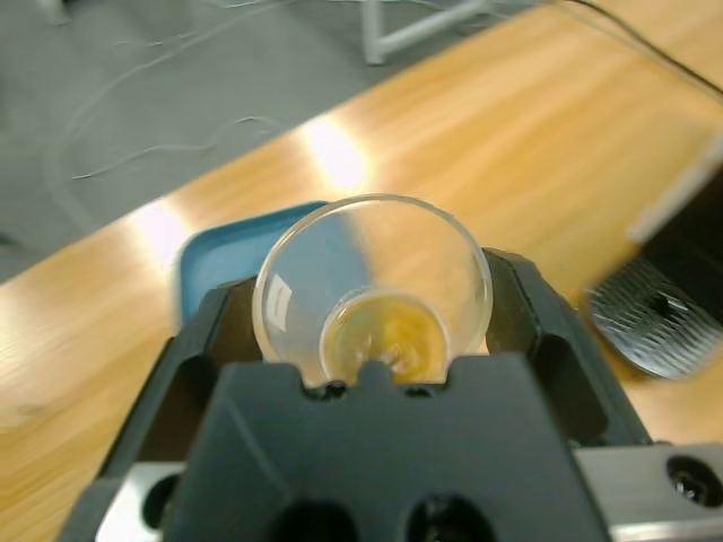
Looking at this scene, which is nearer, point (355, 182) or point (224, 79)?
point (355, 182)

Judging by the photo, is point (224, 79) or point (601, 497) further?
point (224, 79)

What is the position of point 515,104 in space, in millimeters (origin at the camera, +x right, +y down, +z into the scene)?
(165, -213, 377)

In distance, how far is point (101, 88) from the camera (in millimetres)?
1730

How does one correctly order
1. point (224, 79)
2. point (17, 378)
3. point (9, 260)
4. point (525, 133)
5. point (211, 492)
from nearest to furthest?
point (211, 492) → point (17, 378) → point (525, 133) → point (9, 260) → point (224, 79)

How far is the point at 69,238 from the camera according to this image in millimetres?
1326

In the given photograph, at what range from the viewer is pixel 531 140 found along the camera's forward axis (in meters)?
0.35

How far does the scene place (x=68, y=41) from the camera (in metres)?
1.99

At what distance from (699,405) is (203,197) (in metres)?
0.47

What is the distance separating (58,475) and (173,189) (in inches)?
55.08

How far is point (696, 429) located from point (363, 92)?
1684mm

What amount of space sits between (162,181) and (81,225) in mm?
360

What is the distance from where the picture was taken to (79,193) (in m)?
1.42

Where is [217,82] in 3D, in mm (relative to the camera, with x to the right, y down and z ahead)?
(-755, -1045, 1661)

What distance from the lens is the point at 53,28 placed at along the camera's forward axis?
2.10 m

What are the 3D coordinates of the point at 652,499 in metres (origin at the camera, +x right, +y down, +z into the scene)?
(0.037, 0.027, 0.043)

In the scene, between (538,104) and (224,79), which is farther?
(224,79)

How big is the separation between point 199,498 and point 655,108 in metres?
0.51

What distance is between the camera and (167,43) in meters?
1.85

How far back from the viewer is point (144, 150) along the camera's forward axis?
149.7 cm

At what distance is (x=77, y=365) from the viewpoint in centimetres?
28.5

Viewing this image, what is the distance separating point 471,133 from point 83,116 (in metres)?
2.13

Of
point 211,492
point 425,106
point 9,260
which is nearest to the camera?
point 211,492
